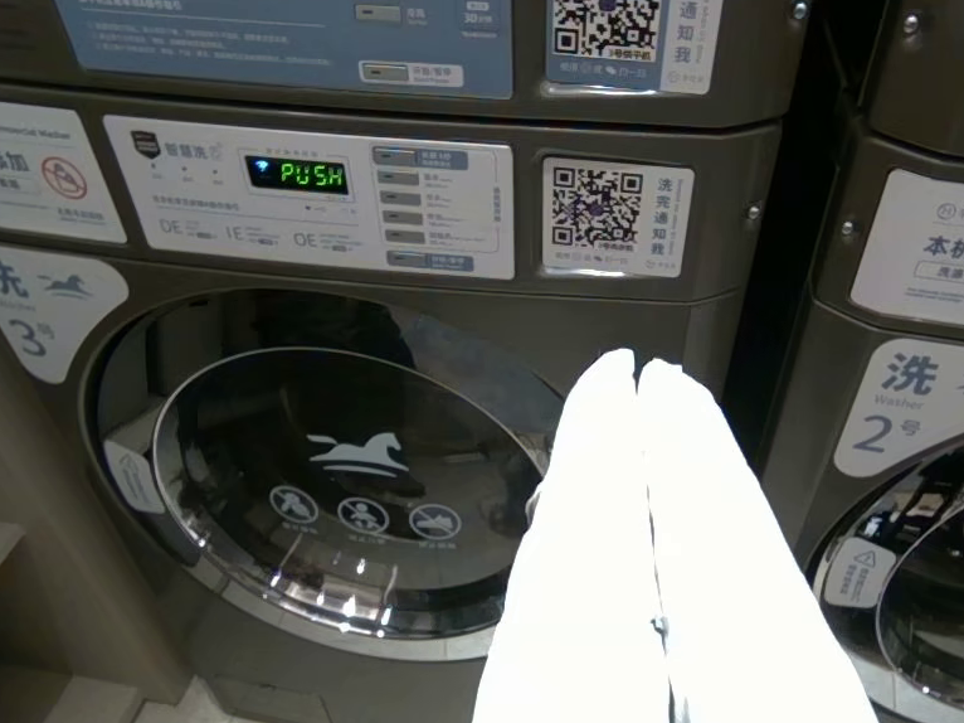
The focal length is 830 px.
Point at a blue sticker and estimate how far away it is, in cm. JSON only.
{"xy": [405, 37], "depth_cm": 48.5}
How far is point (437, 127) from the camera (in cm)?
52.5
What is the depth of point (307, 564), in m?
0.924
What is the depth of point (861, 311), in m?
0.599
